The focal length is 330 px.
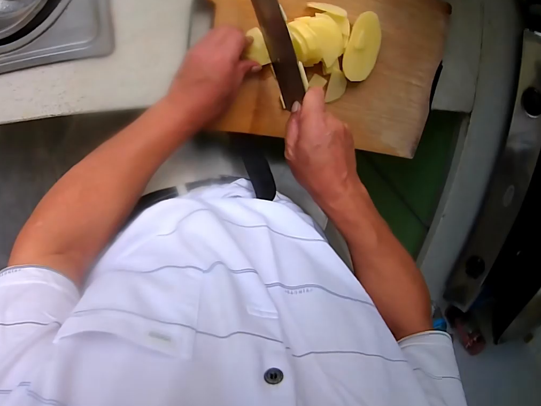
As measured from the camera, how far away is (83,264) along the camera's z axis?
0.964 ft

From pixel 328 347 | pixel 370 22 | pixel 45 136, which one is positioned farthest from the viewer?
pixel 45 136

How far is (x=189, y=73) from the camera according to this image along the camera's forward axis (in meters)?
0.345

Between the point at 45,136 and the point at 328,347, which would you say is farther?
the point at 45,136

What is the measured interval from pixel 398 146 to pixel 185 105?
37.9cm

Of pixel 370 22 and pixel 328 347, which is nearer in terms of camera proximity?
pixel 328 347

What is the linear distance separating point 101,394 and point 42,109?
17.89 inches

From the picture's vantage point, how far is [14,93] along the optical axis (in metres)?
0.381

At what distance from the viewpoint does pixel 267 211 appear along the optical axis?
34.8cm

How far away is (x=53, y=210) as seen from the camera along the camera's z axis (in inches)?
10.24

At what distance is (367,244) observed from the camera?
0.369 metres

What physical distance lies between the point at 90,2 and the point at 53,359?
443 millimetres

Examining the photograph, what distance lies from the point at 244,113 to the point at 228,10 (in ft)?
0.488

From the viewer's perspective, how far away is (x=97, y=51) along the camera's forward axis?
38.3cm

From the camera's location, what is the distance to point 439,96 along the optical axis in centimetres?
50.8

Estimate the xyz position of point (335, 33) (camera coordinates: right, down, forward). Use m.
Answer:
(0.098, -0.217, 0.388)

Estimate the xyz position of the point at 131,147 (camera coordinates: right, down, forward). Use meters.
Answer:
(-0.146, -0.059, 0.324)

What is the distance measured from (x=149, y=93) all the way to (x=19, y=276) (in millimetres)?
332

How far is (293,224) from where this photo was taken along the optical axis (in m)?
0.354

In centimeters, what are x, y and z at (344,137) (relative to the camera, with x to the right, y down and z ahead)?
(8.7, -7.3, 36.7)

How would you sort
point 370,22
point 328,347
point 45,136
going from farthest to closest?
1. point 45,136
2. point 370,22
3. point 328,347

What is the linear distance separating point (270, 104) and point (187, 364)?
379mm
